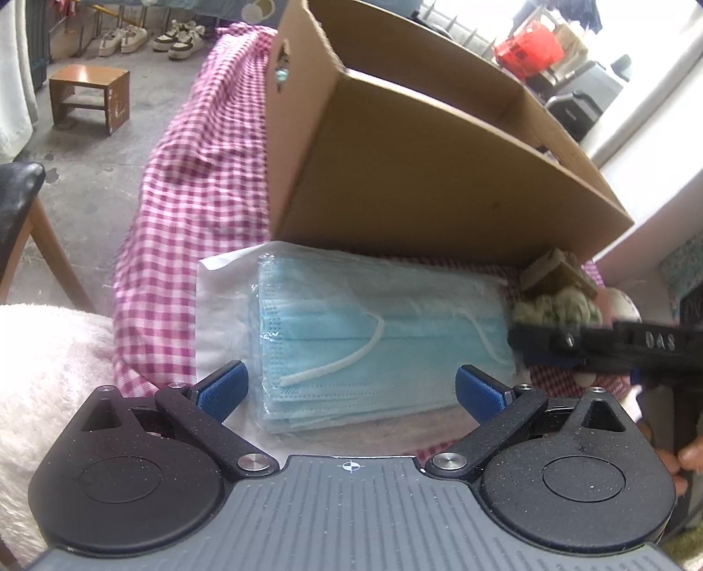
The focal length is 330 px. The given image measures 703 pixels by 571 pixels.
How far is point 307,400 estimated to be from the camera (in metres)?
0.149

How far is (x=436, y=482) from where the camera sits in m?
0.055

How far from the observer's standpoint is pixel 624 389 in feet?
1.003

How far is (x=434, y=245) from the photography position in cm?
23.1

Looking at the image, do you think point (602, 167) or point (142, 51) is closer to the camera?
point (602, 167)

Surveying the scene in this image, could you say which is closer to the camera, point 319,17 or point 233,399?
point 233,399

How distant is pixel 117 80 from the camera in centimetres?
61.8

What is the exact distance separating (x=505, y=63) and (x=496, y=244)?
4.543ft

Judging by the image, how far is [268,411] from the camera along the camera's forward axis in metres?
0.141

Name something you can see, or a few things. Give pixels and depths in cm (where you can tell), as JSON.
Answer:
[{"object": "fluffy white cloth", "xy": [48, 374]}, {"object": "chair", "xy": [22, 211]}, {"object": "scrunchie", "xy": [558, 307]}, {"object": "tall cardboard box", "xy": [439, 188], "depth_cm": 17.6}]

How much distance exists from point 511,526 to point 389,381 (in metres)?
0.131

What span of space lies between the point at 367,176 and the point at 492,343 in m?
0.144

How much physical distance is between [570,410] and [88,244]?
82.9cm

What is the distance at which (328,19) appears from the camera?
0.274 m

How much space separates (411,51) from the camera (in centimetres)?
32.3

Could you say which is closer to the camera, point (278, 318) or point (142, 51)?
point (278, 318)

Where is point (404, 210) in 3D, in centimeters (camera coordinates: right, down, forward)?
(3.1, -4.7, 18.8)

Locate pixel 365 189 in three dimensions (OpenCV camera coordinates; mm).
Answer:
(7, -53, 168)
